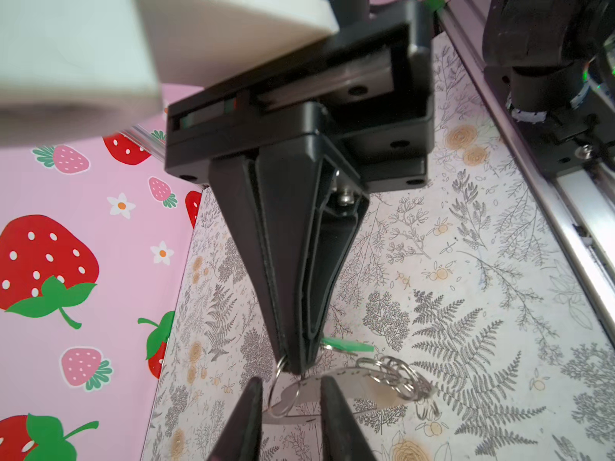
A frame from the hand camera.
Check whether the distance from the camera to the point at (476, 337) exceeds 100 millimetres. Yes
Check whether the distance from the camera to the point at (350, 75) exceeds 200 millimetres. No
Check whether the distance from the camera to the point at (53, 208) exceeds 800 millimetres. No
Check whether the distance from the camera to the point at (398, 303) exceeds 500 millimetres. No
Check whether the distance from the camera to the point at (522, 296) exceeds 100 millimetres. Yes
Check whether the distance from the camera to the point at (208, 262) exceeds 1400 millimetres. No
